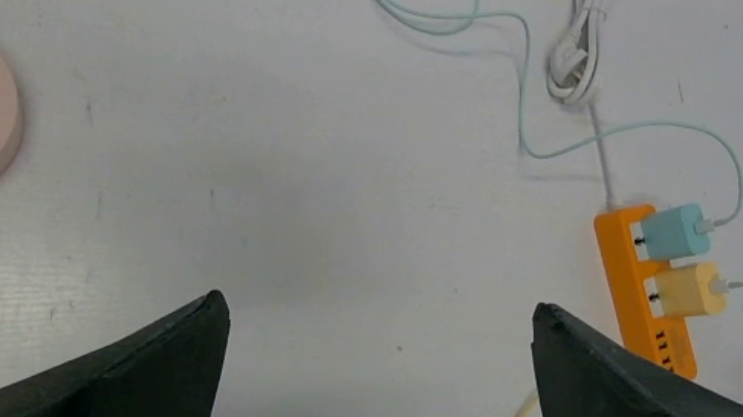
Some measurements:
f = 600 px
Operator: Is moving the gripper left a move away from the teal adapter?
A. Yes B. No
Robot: A.
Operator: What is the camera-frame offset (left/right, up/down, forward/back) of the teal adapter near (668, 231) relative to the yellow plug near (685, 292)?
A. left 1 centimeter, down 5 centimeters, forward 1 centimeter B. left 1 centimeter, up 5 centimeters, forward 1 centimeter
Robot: B.
